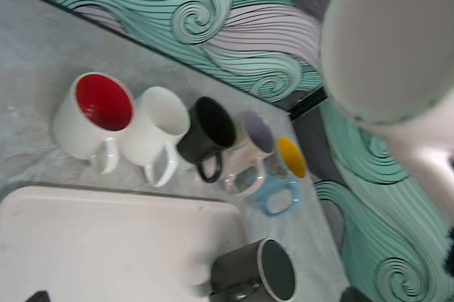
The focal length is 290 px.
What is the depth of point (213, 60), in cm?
73.7
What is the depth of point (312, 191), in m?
0.779
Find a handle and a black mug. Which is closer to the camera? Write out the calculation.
Handle: at (438, 185), depth ≈ 9.6 cm
Black mug: at (251, 276), depth ≈ 38.3 cm
Depths: 9.6 < 38.3
Closer to the camera: handle
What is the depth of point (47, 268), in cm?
31.5
